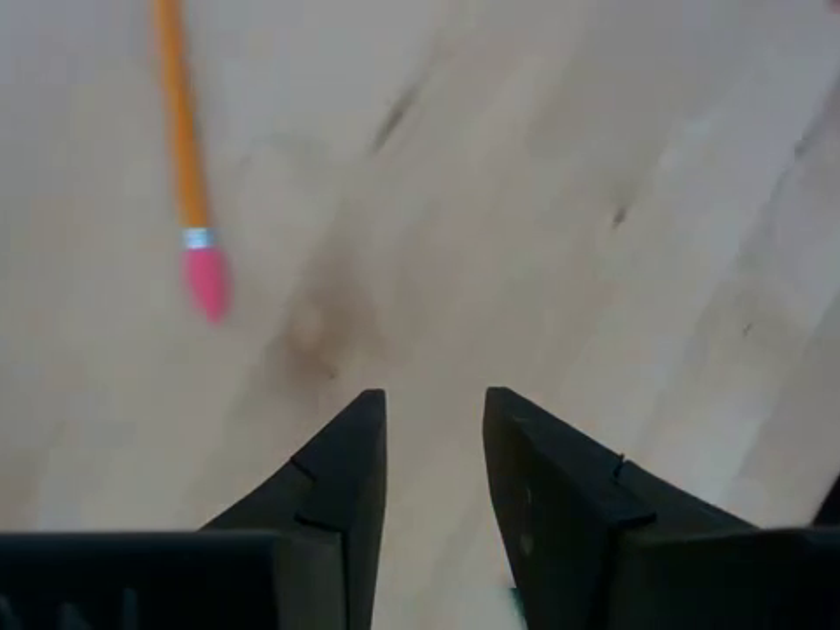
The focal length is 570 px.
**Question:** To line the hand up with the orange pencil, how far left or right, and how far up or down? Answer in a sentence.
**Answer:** Move 2.7 inches left and 0.2 inches up to align with the orange pencil.

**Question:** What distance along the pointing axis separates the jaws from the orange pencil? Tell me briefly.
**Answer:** About 3.3 inches, forward only.

